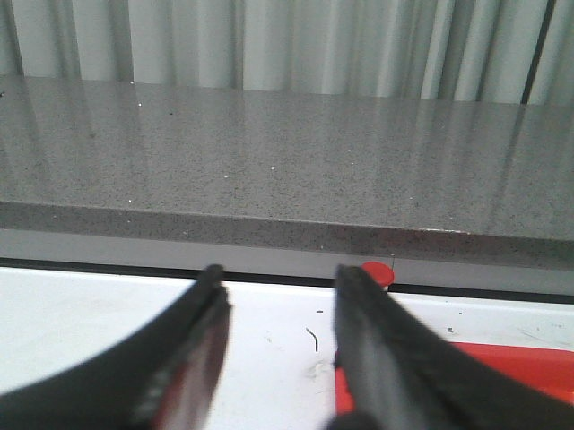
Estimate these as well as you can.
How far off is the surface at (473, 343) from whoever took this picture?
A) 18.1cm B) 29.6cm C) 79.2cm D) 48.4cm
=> D) 48.4cm
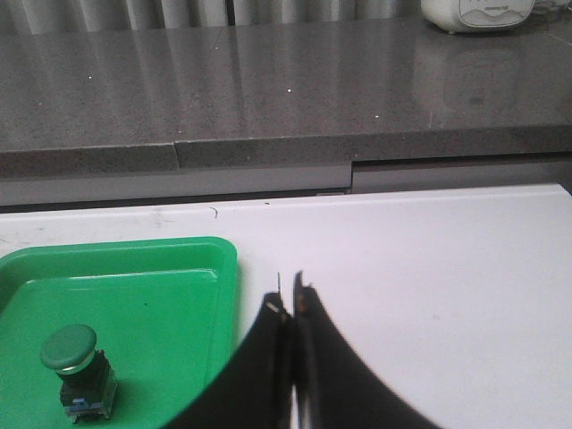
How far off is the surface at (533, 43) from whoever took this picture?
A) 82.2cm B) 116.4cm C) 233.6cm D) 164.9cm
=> A) 82.2cm
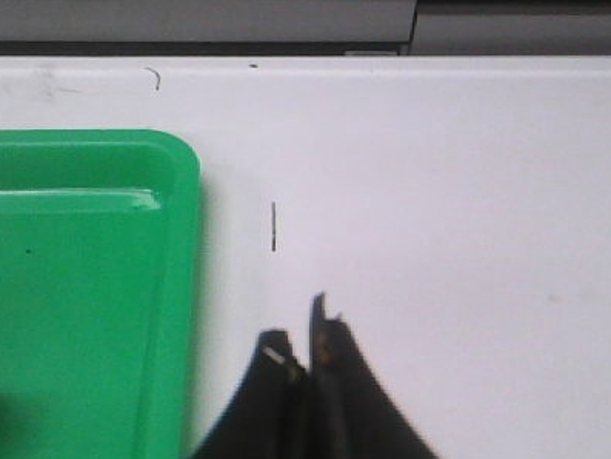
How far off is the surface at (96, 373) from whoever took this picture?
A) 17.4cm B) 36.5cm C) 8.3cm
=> B) 36.5cm
